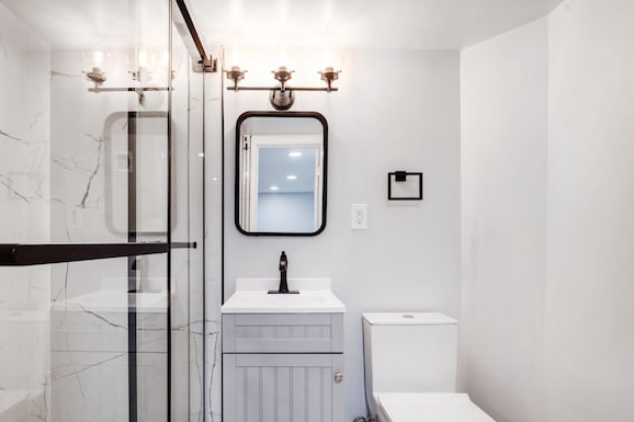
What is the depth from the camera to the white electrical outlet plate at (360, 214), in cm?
176.7
